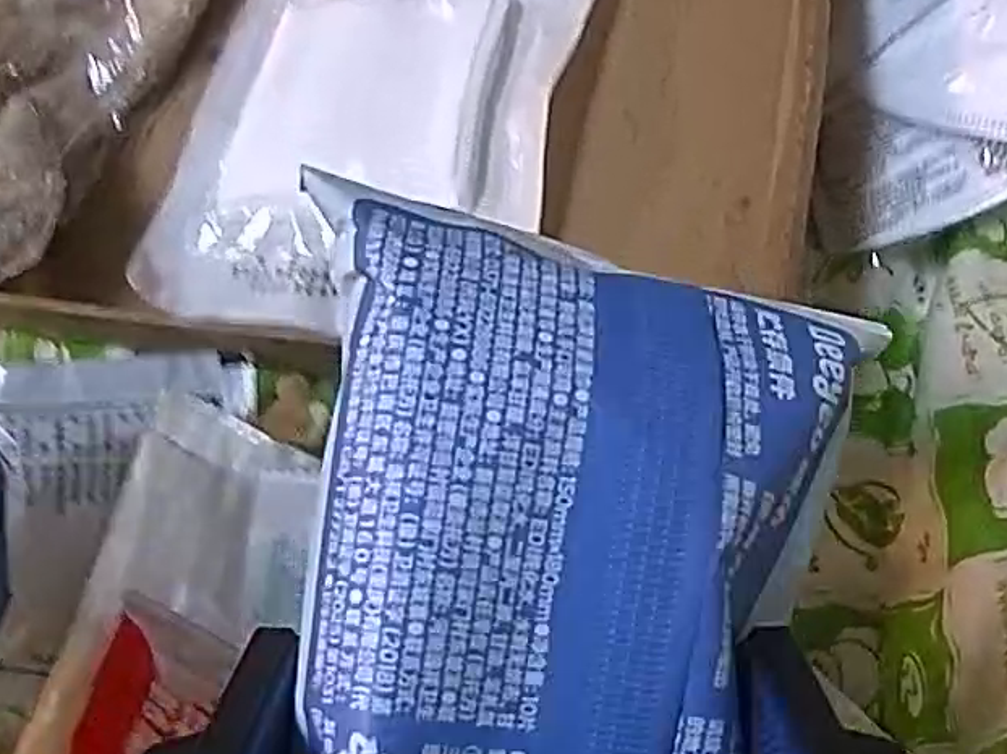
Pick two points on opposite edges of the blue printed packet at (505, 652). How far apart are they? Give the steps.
Actual size ~ 4.7 cm
Edges: (304, 619), (740, 692)
Size in the image = sqrt((740 - 304)**2 + (692 - 619)**2) = 442 px
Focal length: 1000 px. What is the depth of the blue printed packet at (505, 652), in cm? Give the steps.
Depth = focal length * actual size / size in the image = 1000 * 4.7 / 442 = 10.6 cm
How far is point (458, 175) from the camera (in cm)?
25.4
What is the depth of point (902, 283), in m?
0.242
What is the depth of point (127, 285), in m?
0.272
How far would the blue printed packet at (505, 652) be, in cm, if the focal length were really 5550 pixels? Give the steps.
Depth = focal length * actual size / size in the image = 5550 * 4.7 / 442 = 59.0 cm
